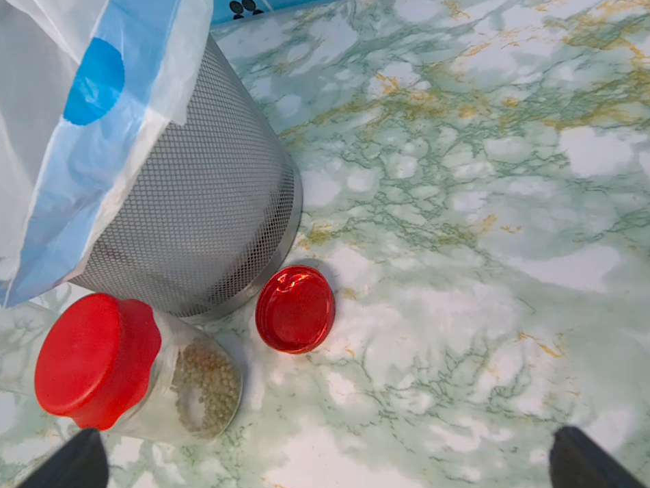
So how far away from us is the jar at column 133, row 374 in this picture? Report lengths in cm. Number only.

26.2

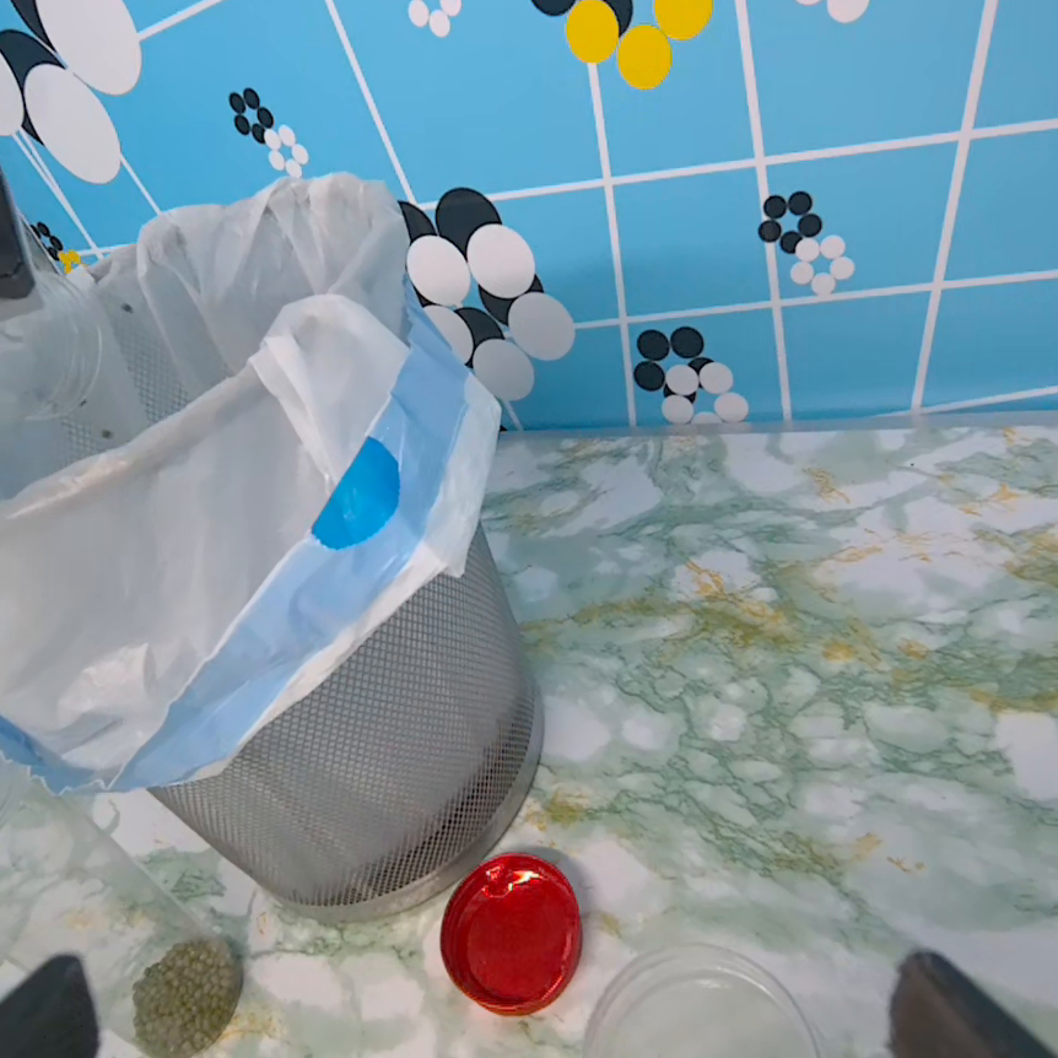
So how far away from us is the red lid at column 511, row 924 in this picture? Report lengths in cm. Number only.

38.0

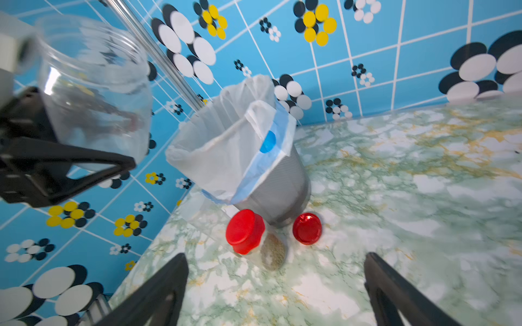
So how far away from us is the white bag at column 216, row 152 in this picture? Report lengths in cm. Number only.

27.2

